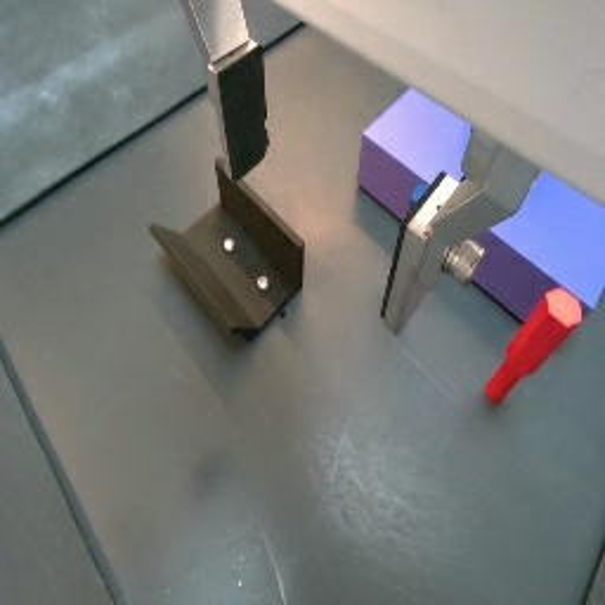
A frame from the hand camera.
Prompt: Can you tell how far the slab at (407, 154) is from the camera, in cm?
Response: The camera is 35.7 cm from the slab at (407, 154).

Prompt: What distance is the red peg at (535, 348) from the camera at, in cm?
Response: 24.6 cm.

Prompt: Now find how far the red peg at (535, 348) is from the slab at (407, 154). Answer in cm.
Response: Somewhere around 18.0 cm.

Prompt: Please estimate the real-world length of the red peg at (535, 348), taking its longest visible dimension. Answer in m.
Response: I'd put the red peg at (535, 348) at 0.096 m.

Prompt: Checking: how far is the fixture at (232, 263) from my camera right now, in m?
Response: Its depth is about 0.361 m.

